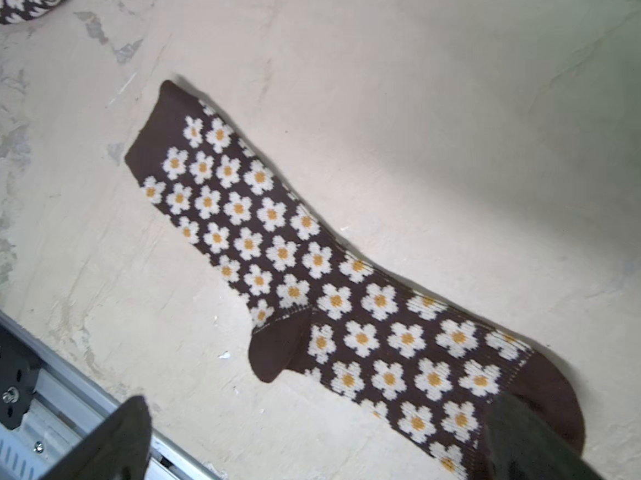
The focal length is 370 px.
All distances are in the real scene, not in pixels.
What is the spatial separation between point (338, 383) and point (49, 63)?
33.4 cm

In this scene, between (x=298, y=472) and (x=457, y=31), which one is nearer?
(x=457, y=31)

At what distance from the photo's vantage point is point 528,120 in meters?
0.193

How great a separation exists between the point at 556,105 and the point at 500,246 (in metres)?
0.074

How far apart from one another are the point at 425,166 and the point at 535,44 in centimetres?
7.9

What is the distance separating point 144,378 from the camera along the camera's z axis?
0.989 ft

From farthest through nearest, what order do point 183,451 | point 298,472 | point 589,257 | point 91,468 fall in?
point 183,451 > point 298,472 > point 589,257 > point 91,468

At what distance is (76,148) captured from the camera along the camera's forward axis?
0.989ft

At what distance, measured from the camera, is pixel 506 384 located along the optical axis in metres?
0.203

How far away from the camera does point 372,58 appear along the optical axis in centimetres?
21.5

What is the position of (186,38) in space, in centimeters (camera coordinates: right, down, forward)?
(-9.6, -13.5, 25.7)

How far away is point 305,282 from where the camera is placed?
0.243 m

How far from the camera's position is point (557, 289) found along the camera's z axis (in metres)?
0.199

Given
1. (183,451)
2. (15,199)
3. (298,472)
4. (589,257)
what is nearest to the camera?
(589,257)

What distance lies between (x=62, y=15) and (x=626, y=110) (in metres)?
0.398

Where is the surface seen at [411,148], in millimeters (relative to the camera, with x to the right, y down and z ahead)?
(53, -50, 214)

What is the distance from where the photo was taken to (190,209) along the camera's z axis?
26.8 centimetres

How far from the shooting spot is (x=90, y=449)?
0.078 meters

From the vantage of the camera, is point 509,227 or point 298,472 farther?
point 298,472

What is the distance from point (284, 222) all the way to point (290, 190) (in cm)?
2.0

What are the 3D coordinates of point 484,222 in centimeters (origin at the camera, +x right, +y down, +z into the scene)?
(9.1, -1.0, 20.7)

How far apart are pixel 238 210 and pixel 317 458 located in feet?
0.537

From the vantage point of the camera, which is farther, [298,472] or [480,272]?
[298,472]
